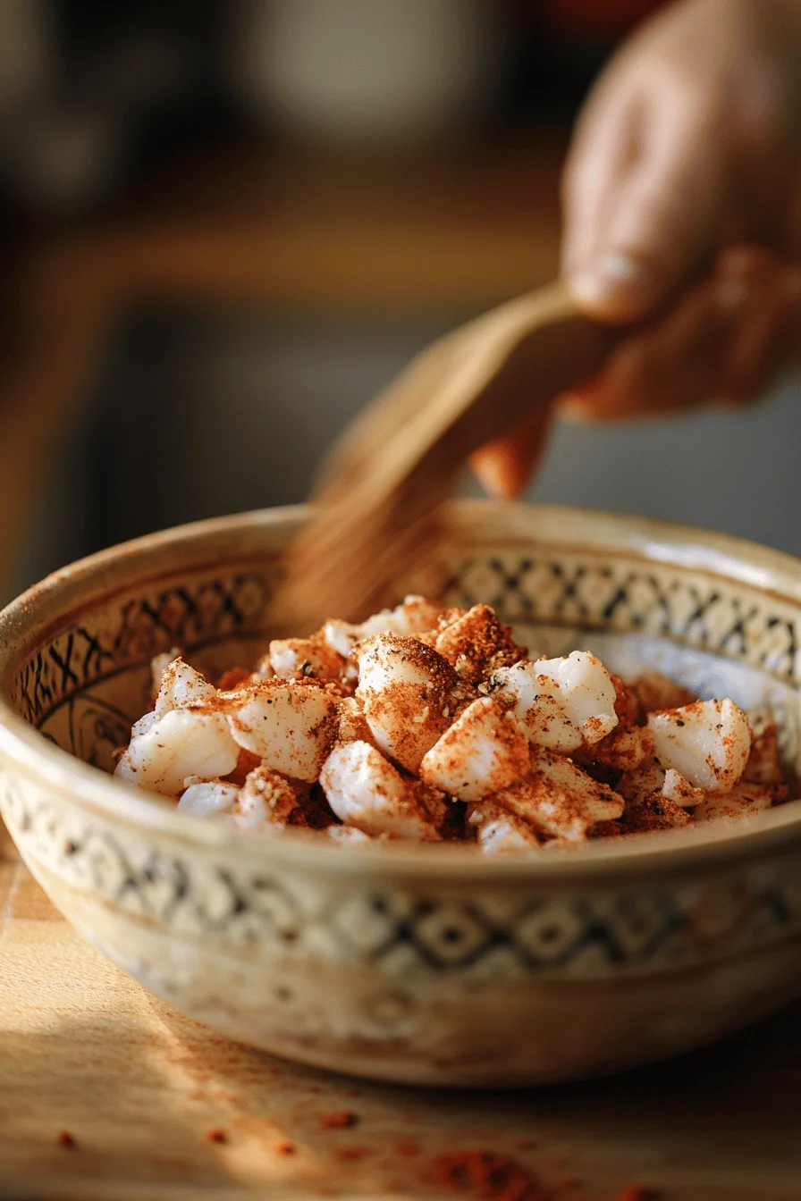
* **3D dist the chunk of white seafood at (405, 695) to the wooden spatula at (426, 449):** 10 centimeters
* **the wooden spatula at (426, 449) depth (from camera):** 55 centimeters
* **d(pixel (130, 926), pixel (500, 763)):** 9 centimeters
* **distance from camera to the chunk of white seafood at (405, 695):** 47 centimeters
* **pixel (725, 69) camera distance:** 74 centimeters
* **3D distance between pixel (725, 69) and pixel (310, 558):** 29 centimeters
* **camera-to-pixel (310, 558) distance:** 54 centimeters
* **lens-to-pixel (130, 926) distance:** 43 centimeters
